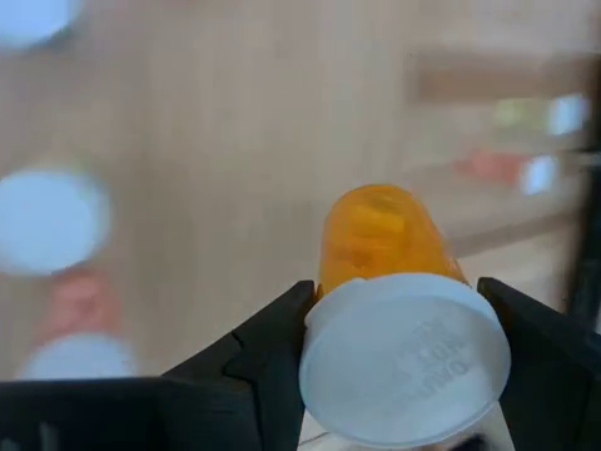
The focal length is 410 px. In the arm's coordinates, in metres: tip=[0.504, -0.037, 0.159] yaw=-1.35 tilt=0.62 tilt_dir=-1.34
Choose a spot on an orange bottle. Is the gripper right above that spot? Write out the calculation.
Orange bottle: at (383, 242)
Spot straight below the gripper: (246, 207)
Error right in the image: about -0.005 m, ignoring height (the point only appears right of the landing spot because of the viewpoint)
Error up in the image: about 0.018 m, ignoring height (the point only appears below the landing spot because of the viewpoint)
Image right, in the arm's axes = (cos(yaw), sin(yaw)) = (cos(-1.35), sin(-1.35)) = (0.219, -0.976)
Image up, in the arm's axes = (-sin(yaw), cos(yaw)) = (0.976, 0.219)
Move = error right * image right + error up * image up = -0.005 * (0.219, -0.976) + 0.018 * (0.976, 0.219) = (0.016, 0.009) m
Goal = tip + move = (0.504, -0.037) + (0.016, 0.009) = (0.520, -0.028) m
Distance to move = sqrt(0.016^2 + 0.009^2) = 0.018 m
Lined up (within 0.02 m)? 0.018 < 0.02, so yes
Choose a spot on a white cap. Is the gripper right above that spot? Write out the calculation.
White cap: at (406, 368)
Spot straight below the gripper: (246, 207)
Error right in the image: about -0.017 m, ignoring height (the point only appears right of the landing spot because of the viewpoint)
Error up in the image: about 0.001 m
Image right, in the arm's axes = (cos(yaw), sin(yaw)) = (cos(-1.35), sin(-1.35)) = (0.219, -0.976)
Image up, in the arm's axes = (-sin(yaw), cos(yaw)) = (0.976, 0.219)
Move = error right * image right + error up * image up = -0.017 * (0.219, -0.976) + 0.001 * (0.976, 0.219) = (-0.003, 0.017) m
Goal = tip + move = (0.504, -0.037) + (-0.003, 0.017) = (0.501, -0.020) m
Distance to move = sqrt((-0.003)^2 + 0.017^2) = 0.017 m
Lined up (within 0.02 m)? 0.017 < 0.02, so yes
